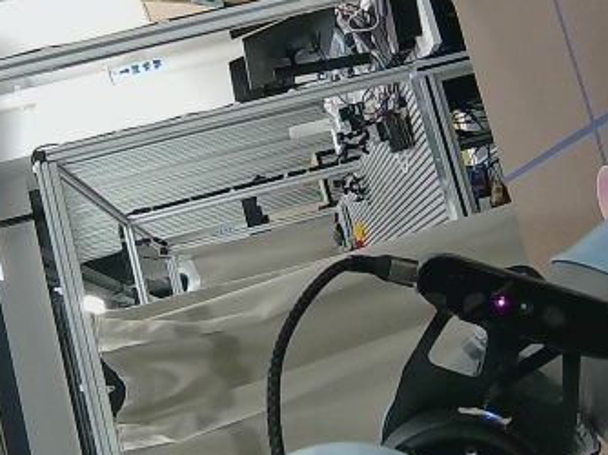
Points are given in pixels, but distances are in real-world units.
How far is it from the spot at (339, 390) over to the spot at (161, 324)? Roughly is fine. Close to 0.4m.
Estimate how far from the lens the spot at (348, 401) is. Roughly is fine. Somewhere near 1.9m.
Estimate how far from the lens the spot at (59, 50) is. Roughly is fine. About 1.4m.
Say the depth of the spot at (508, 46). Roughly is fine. The camera is 1.2m from the spot at (508, 46).
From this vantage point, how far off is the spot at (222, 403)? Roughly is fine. It's about 1.9m away.
